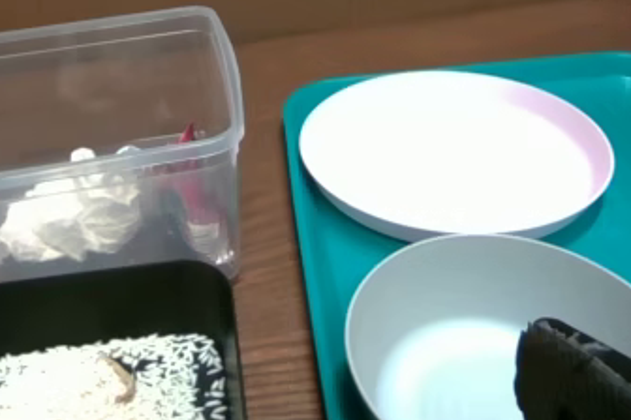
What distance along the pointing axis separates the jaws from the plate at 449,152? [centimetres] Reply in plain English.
For the fingertips to be even with the plate at 449,152, the arm must advance 28.3 centimetres.

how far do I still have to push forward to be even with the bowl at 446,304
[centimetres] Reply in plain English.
The bowl at 446,304 lies ahead of the gripper tips, along the gripper axis, by 13.8 centimetres.

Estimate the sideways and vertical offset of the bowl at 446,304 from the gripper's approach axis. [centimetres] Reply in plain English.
To center the bowl at 446,304 on the tool axis, the gripper moves 9.7 centimetres right and 11.8 centimetres down.

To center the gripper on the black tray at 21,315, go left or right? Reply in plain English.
The black tray at 21,315 is positioned to the gripper's left.

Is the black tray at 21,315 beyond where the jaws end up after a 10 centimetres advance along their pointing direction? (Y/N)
Y

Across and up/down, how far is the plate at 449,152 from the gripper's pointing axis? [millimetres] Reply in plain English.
To center the plate at 449,152 on the tool axis, the gripper moves 146 millimetres right and 120 millimetres down.

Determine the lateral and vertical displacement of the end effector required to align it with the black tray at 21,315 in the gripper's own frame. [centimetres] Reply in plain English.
To center the black tray at 21,315 on the tool axis, the gripper moves 9.8 centimetres left and 13.5 centimetres down.

